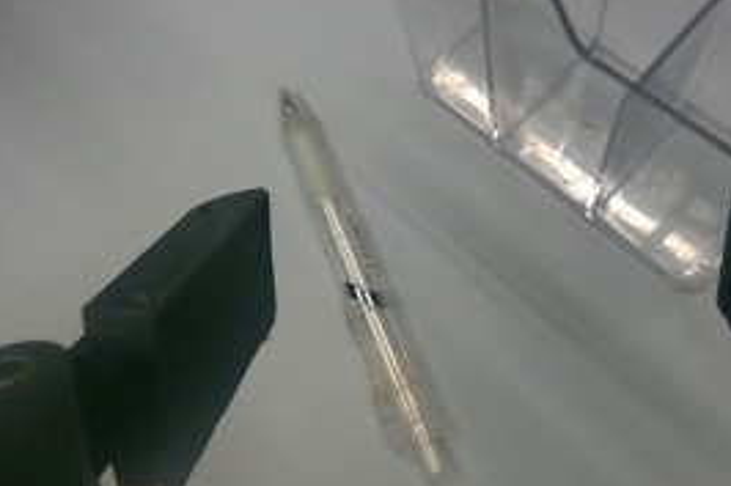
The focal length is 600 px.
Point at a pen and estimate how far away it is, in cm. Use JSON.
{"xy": [399, 399], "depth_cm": 18.8}
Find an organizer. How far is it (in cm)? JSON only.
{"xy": [688, 15], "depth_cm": 22.7}
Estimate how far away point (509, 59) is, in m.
0.156
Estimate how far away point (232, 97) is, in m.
0.240
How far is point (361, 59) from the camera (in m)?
0.239
